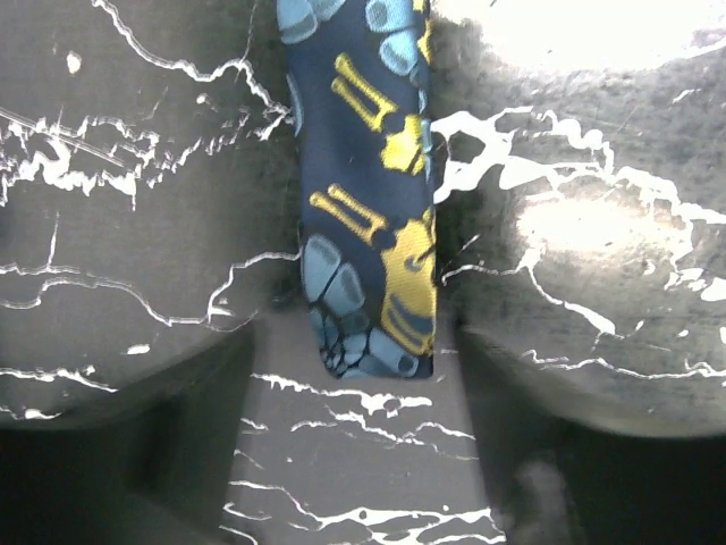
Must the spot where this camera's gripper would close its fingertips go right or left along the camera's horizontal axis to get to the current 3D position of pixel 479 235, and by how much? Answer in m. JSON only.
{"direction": "right", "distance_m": 0.037}

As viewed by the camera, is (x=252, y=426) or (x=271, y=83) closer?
(x=271, y=83)

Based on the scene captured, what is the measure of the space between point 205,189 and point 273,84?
0.040 metres

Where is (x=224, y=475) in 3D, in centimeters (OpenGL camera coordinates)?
(-3.4, -4.8, -10.6)

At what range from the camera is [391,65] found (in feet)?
0.335

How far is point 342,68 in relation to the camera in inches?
4.08

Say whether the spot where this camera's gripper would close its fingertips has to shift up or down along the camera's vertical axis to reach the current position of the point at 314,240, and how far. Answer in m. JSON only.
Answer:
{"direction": "up", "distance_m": 0.028}

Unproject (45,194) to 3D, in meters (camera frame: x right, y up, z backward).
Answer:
(-0.110, 0.028, -0.150)

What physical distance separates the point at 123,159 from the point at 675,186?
16.7cm

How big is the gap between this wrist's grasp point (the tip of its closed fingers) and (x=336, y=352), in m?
0.034

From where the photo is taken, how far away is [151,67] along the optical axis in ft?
0.419

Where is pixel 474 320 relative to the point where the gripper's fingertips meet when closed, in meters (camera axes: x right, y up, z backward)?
(0.039, 0.004, -0.001)

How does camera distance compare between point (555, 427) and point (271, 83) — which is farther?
point (271, 83)

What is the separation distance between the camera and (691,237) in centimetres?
12.9

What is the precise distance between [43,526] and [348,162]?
0.283ft

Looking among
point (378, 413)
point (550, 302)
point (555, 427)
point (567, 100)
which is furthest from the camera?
point (378, 413)

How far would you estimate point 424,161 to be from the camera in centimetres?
10.6

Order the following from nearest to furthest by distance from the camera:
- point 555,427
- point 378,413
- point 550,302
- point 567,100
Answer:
point 555,427, point 567,100, point 550,302, point 378,413

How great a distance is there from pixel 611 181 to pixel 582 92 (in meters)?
0.027

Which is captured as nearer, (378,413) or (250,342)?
(250,342)

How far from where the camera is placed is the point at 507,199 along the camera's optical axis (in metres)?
0.131

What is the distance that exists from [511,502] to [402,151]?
8.0cm

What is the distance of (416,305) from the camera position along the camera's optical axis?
109 millimetres

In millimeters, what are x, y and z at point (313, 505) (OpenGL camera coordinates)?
(-23, -105, -201)

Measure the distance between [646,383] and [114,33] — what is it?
202 mm

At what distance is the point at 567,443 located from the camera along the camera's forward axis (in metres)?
0.065

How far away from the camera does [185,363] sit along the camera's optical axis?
102mm
